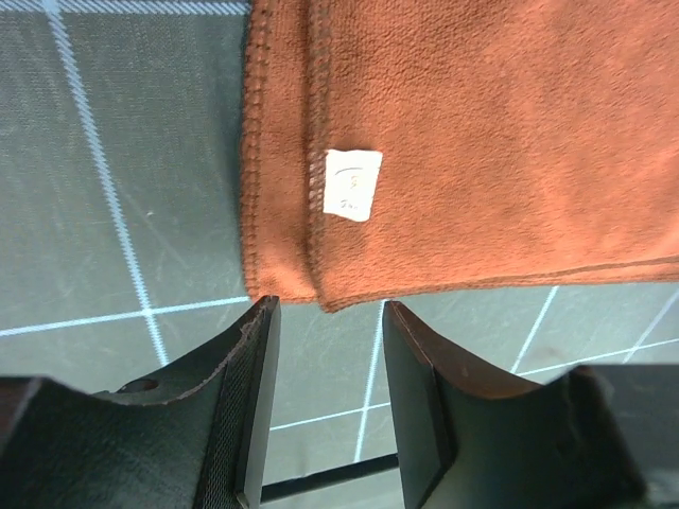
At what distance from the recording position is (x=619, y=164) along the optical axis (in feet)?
0.572

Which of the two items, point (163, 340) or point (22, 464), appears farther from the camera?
point (163, 340)

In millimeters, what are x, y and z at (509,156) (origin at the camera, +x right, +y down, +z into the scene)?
(64, -38, 156)

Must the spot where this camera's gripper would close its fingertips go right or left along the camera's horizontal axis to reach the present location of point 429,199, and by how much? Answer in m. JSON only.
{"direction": "right", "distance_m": 0.037}

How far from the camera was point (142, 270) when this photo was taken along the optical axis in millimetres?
156

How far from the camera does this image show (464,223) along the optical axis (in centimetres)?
17.2

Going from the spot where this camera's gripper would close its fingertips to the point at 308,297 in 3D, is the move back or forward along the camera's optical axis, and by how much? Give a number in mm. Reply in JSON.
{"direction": "forward", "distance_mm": 33}

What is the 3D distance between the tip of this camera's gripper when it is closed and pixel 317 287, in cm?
2.9

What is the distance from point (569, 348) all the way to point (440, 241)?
169mm

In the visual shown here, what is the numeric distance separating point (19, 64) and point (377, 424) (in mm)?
256

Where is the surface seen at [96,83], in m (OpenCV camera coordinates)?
(-0.068, -0.049, 0.115)

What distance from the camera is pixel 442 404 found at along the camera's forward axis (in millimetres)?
67

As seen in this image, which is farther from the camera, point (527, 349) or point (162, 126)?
point (527, 349)

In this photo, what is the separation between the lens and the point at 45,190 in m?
0.129

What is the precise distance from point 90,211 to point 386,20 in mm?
111

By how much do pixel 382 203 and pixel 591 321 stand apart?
0.636 feet

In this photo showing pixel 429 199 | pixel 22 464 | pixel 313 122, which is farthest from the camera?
pixel 429 199

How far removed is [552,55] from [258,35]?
95 millimetres

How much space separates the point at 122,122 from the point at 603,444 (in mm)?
136

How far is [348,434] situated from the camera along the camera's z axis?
272 millimetres

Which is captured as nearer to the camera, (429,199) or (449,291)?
(429,199)

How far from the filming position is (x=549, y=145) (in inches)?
6.20

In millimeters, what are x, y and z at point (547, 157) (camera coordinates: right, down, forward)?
(81, -39, 161)

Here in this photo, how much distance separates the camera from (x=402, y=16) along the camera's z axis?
0.119 metres

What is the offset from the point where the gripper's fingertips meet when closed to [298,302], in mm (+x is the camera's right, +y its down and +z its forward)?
(-15, 2, 36)

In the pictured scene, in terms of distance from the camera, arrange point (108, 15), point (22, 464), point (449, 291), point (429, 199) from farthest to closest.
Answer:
point (449, 291), point (429, 199), point (108, 15), point (22, 464)

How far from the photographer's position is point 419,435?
3.37 inches
